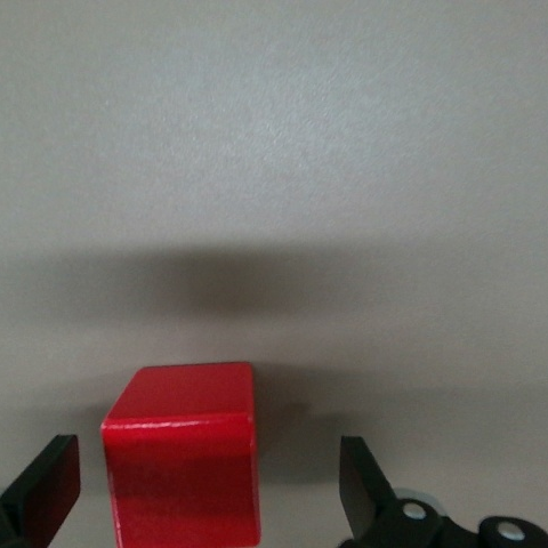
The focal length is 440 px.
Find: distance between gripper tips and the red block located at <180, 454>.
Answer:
4.0 centimetres
